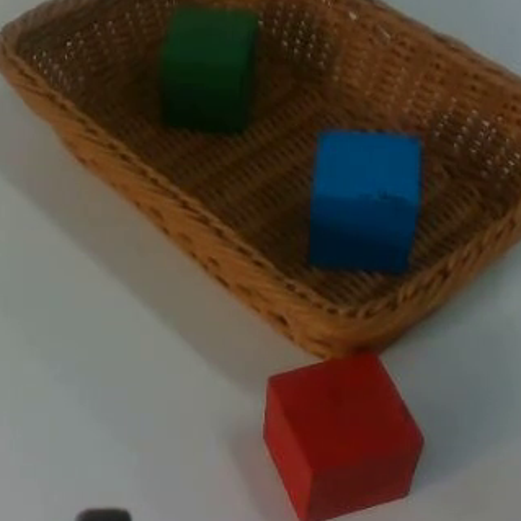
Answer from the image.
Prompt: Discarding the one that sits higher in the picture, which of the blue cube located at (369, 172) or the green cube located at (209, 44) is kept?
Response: the blue cube

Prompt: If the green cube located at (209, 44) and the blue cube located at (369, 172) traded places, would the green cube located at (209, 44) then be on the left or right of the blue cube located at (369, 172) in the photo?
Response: right

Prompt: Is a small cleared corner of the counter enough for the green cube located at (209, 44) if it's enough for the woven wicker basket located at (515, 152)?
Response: yes

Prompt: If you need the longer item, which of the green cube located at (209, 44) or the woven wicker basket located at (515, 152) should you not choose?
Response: the green cube

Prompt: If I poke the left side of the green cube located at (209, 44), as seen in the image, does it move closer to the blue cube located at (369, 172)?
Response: yes

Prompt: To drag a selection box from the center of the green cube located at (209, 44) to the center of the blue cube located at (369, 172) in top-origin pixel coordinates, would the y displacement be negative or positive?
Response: positive

